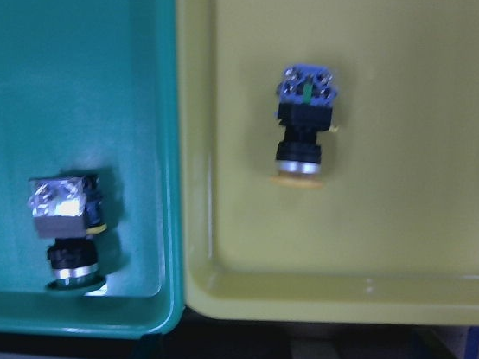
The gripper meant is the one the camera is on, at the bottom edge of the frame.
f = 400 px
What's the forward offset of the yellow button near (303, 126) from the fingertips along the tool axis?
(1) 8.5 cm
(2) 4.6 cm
1
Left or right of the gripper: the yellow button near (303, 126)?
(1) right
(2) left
1
